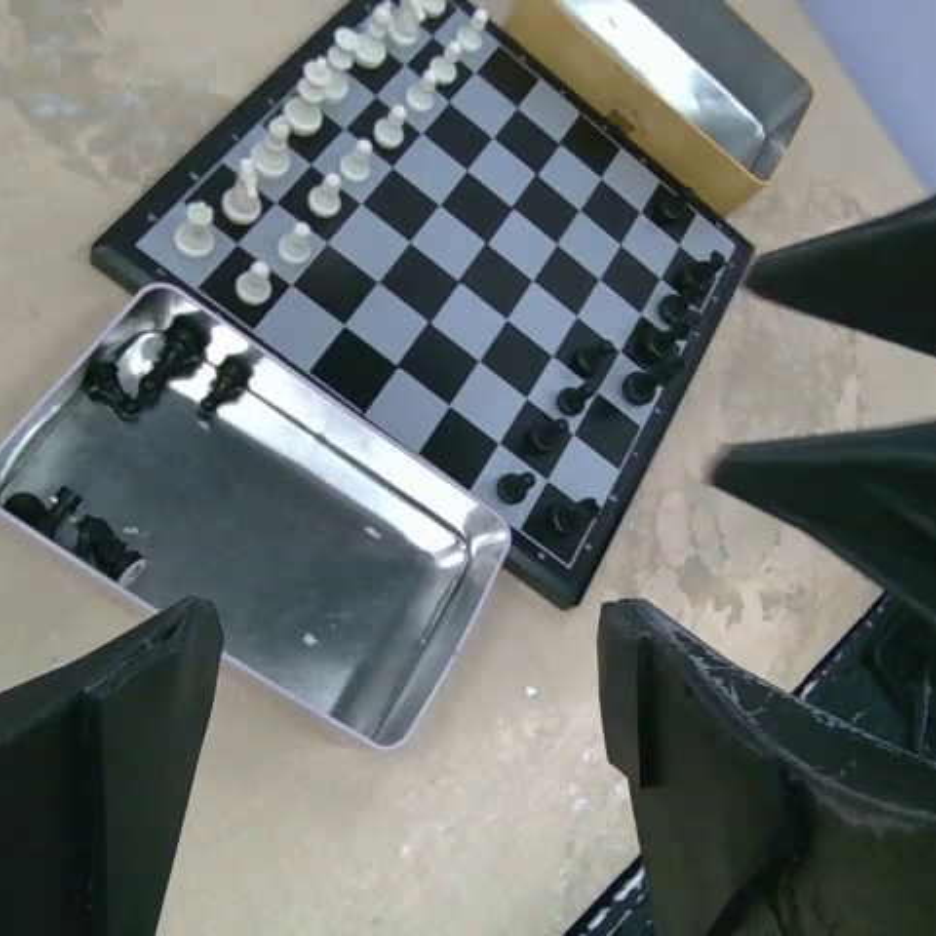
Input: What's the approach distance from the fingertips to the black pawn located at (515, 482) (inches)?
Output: Roughly 7.7 in ahead of the tips.
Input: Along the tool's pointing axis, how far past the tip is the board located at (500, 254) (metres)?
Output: I'd say 0.316 m.
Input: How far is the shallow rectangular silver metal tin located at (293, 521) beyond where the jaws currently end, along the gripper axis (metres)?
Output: About 0.164 m, forward only.
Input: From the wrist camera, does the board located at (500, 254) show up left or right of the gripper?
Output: Right!
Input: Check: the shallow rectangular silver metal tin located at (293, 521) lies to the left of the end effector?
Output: Yes.
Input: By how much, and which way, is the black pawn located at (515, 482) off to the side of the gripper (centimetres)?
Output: I'd say 3.4 cm right.
